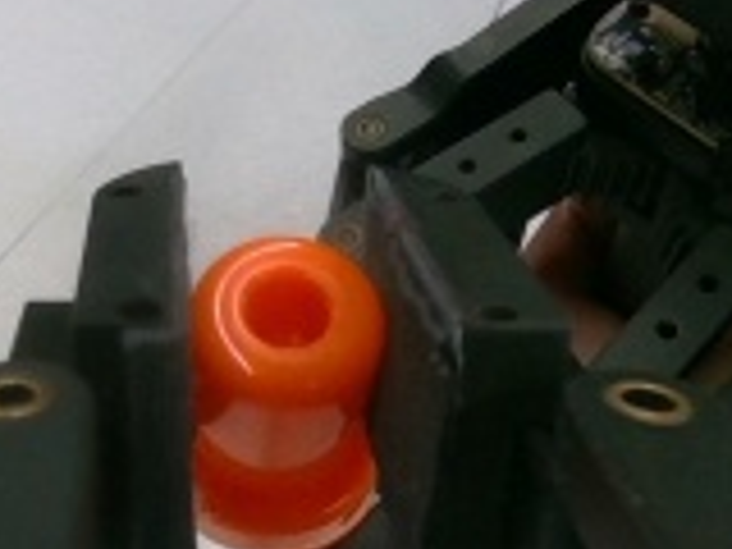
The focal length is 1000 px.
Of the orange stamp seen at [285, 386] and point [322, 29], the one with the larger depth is point [322, 29].
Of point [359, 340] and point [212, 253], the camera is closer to point [359, 340].
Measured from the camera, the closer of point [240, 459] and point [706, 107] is point [240, 459].
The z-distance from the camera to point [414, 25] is 43.3 cm.
